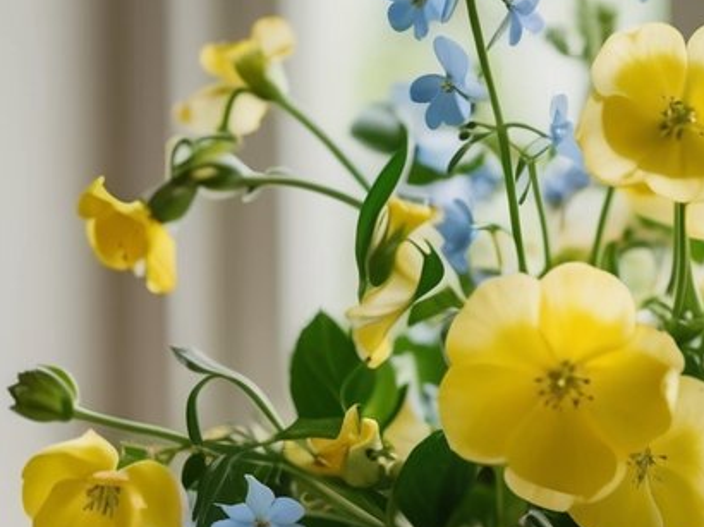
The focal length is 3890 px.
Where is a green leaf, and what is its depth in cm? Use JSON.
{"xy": [378, 205], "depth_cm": 113.7}
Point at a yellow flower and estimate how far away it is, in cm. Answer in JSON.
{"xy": [555, 383], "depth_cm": 107.0}
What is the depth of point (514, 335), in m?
1.072
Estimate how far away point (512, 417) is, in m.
1.071
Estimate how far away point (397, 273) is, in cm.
114.4
